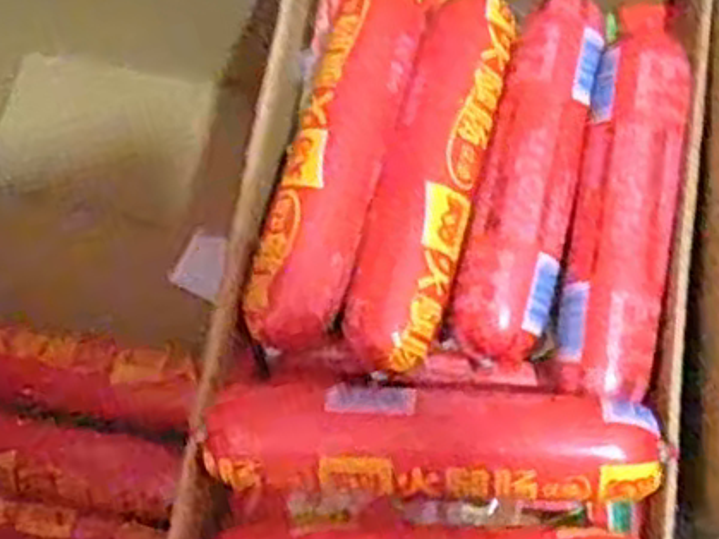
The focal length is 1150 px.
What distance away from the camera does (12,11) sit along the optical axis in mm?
687

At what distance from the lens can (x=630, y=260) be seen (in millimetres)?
487

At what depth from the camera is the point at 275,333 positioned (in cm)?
50.8

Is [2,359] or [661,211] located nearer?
[661,211]

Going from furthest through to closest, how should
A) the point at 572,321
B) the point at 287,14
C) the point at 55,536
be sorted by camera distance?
the point at 55,536 → the point at 287,14 → the point at 572,321

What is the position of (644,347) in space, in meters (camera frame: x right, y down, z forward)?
(0.122, 0.033, 0.484)

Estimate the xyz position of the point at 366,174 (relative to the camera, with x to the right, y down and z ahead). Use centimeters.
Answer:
(0.3, -4.2, 52.0)

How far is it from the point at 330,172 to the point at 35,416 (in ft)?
0.78

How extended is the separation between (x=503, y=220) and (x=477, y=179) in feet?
0.08

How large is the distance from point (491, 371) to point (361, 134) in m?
0.12

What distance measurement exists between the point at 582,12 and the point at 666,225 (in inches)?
4.25

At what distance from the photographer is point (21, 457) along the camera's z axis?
63.2 cm

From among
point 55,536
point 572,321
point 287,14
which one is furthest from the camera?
point 55,536

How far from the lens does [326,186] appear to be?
20.37 inches

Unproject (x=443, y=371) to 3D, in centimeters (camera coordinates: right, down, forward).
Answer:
(3.8, 4.7, 52.2)

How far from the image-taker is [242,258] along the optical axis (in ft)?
1.68

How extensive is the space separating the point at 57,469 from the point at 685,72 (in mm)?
385

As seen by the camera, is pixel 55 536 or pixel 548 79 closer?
pixel 548 79

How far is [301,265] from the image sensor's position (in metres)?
0.51

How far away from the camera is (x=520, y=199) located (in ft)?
1.66

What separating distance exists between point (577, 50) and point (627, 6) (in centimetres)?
7.7

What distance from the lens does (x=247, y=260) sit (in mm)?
511

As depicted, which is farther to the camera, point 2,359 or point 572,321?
point 2,359
